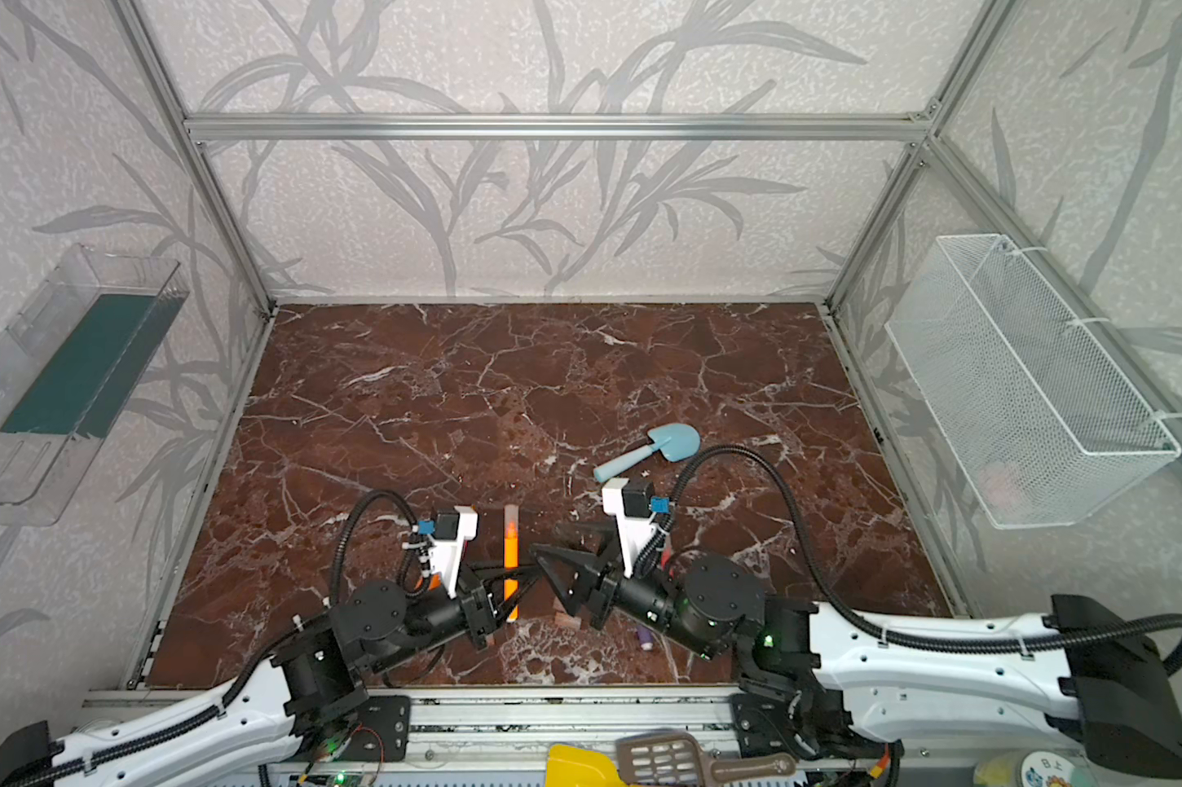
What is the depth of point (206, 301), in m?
1.076
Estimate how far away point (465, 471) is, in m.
0.993
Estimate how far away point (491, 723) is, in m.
0.767
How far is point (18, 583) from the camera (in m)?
0.682
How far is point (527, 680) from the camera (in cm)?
79.3
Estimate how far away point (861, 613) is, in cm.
53.4
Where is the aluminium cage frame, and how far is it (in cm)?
(389, 701), 76.7 cm
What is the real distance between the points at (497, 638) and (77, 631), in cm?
53.8
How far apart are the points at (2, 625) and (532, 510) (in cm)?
65.6
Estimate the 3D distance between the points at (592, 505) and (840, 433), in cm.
46.3
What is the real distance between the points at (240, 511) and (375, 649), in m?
0.471
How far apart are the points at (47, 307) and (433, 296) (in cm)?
67.5
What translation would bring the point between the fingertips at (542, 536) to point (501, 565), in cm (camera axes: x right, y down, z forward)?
-4.6, 4.5, 3.4
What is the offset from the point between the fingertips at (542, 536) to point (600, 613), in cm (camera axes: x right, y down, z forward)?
5.4, 5.2, -7.8
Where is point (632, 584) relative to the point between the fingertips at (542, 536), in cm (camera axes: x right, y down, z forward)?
8.8, 2.8, -6.6
